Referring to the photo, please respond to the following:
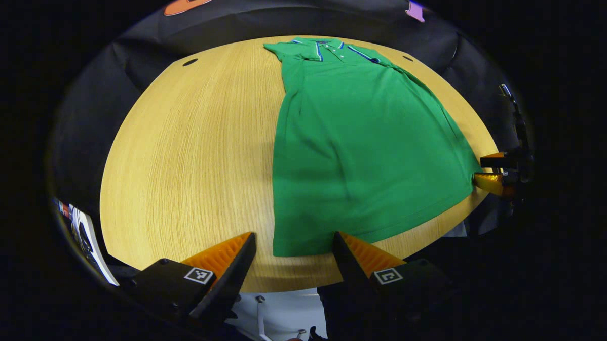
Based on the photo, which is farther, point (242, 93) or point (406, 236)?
point (242, 93)

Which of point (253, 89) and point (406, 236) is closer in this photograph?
point (406, 236)

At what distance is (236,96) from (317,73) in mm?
78

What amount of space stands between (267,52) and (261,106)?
0.120m

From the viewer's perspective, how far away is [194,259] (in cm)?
6.0

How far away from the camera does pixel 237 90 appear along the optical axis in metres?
0.118

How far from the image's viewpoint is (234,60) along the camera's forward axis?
5.57 inches

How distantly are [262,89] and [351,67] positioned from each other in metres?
0.102

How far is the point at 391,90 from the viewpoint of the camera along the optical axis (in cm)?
12.5

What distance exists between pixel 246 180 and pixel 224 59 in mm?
191

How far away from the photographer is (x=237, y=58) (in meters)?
0.145

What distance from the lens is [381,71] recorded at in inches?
5.56

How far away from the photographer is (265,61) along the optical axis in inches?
5.40

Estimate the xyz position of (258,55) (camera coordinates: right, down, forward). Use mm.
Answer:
(-54, -163, 146)

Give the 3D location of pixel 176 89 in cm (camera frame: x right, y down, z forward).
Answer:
(-14.9, -11.0, 12.2)

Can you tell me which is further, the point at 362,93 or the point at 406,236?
the point at 362,93

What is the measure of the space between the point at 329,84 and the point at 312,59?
0.060m

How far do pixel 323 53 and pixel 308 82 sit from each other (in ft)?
0.293

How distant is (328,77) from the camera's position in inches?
4.90

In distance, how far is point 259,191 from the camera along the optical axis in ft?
0.318

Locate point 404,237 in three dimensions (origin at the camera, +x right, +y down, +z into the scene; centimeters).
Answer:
(7.7, 5.7, 9.5)
